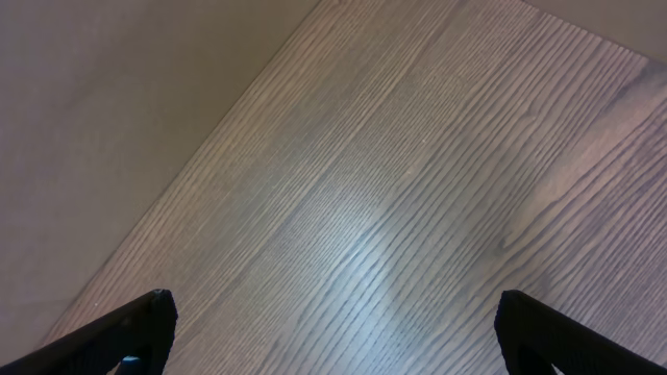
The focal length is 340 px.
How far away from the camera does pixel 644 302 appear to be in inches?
12.42

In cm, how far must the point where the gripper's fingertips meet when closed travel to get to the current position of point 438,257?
30.1

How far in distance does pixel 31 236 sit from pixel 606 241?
0.596 metres

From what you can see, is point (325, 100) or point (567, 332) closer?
point (567, 332)

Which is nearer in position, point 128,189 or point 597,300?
point 597,300

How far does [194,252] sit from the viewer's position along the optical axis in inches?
17.34

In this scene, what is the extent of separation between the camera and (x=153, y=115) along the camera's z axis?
0.385 meters

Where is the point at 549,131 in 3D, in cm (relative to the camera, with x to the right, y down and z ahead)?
(24.0, -6.0, 36.8)

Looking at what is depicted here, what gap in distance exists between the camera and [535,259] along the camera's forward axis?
1.131ft

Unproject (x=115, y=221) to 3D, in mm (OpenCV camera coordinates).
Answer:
(-282, 46, 439)

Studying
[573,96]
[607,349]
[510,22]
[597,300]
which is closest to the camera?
[607,349]

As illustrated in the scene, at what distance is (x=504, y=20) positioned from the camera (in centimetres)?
40.7

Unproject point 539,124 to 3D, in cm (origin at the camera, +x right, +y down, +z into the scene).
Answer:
(23.1, -6.8, 37.2)

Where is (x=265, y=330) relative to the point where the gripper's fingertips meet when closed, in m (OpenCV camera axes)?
(-0.077, 0.136, 0.302)

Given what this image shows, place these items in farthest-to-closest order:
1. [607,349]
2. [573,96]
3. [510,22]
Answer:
[510,22] > [573,96] > [607,349]

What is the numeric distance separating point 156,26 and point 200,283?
29.8 cm

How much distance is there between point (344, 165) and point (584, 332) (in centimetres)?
35.6

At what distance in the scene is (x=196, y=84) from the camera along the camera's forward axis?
405 mm

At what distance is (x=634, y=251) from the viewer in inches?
12.83

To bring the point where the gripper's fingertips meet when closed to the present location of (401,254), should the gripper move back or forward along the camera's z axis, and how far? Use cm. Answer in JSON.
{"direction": "forward", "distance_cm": 28.3}

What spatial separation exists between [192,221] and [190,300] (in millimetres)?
101

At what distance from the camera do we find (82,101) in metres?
0.315

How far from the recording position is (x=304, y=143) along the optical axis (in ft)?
1.430

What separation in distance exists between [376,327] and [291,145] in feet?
0.793

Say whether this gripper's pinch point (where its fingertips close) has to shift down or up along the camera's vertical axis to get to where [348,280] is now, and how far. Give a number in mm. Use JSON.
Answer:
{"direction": "down", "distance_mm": 73}

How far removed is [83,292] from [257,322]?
0.268m

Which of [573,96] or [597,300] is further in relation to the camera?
[573,96]
